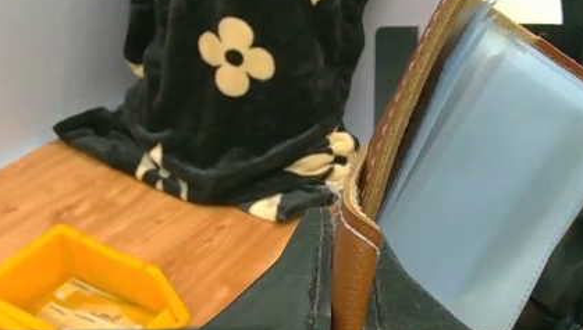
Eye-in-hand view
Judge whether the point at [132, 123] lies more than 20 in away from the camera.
Yes.
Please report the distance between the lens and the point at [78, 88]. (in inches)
39.3
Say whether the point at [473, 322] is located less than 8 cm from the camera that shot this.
No.
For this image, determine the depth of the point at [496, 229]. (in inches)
6.7
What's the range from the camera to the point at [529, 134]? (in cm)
16.1
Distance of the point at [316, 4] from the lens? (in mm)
806
